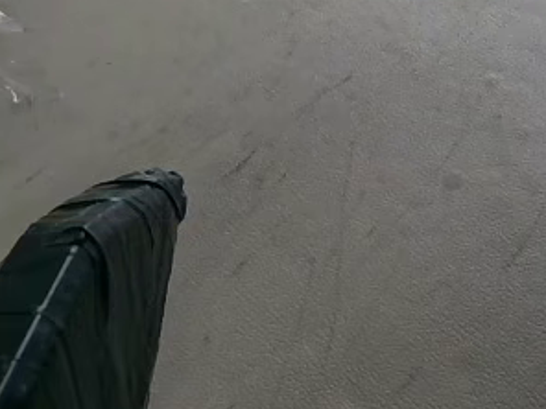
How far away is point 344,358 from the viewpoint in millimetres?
100

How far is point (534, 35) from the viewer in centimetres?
12.7

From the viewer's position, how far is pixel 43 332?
0.210 feet

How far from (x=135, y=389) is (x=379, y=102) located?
0.068 metres

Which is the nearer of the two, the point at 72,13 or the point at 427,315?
the point at 427,315

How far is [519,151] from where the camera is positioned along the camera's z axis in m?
0.114

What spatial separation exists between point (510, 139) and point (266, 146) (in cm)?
4.2

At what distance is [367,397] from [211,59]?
7.7 centimetres

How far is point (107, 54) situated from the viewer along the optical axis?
6.06 inches

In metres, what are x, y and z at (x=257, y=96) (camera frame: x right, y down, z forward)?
(-0.003, -0.020, 0.136)

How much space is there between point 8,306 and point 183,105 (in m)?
0.078

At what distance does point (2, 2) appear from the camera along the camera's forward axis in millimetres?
174

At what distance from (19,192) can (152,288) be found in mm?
58

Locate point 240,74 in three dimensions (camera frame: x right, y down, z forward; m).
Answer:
(-0.006, -0.025, 0.140)

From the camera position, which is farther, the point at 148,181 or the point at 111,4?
the point at 111,4

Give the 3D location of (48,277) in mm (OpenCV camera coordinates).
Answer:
(-20, 6, 69)

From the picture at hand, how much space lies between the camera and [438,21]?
0.446 ft

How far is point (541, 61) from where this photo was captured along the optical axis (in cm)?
12.3

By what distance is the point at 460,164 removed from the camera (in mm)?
115

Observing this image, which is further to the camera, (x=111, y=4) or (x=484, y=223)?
(x=111, y=4)

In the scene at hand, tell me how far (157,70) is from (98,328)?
83mm
